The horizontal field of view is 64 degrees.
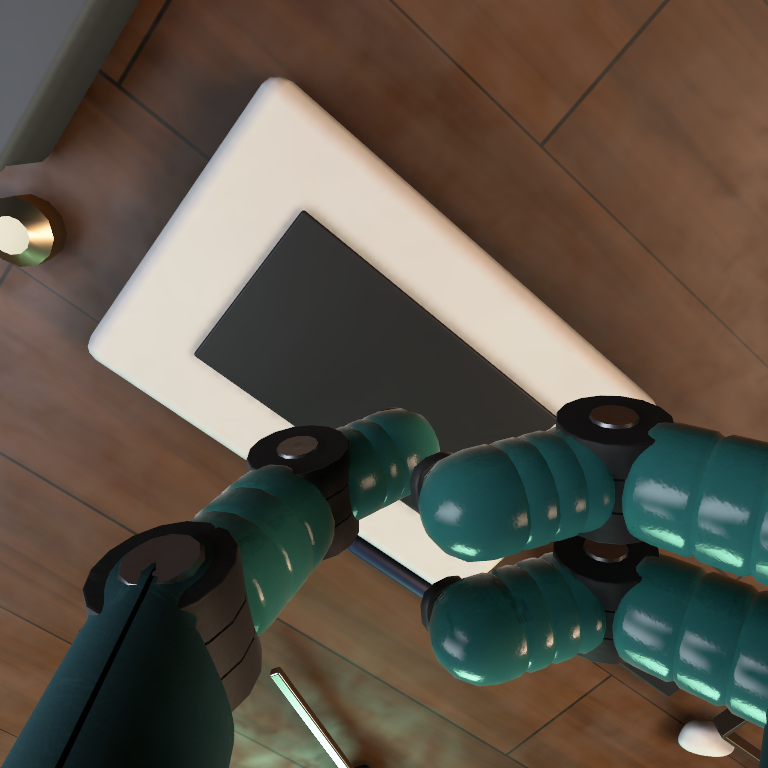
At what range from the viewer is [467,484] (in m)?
0.079

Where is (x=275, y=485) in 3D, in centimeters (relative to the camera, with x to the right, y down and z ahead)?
(-1.7, 1.6, 9.9)

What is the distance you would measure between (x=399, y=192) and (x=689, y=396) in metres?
0.267

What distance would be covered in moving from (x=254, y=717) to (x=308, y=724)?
0.061 m

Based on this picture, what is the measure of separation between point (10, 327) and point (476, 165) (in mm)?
339

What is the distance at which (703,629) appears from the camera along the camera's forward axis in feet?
0.273

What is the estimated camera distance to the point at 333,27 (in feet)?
1.190

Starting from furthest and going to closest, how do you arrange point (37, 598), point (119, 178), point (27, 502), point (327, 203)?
point (37, 598), point (27, 502), point (119, 178), point (327, 203)

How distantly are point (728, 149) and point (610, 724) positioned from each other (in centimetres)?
52.0

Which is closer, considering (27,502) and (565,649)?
(565,649)

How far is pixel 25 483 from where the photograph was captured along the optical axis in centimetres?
48.3

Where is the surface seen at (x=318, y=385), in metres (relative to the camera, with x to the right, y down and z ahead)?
(-0.044, 0.001, 0.410)

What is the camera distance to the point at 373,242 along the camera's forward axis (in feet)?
1.238

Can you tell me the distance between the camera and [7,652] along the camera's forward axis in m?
0.553

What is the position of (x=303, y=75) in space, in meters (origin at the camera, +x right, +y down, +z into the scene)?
(-0.049, -0.186, 0.372)

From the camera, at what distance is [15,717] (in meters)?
0.585

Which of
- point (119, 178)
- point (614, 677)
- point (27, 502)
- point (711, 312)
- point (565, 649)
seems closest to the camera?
point (565, 649)

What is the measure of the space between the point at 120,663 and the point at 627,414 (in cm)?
7.1

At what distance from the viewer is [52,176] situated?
0.394 meters

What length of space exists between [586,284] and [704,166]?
0.332 feet

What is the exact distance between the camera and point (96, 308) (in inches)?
16.86

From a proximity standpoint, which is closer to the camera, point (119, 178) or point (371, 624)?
point (119, 178)

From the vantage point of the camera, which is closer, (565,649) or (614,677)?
(565,649)
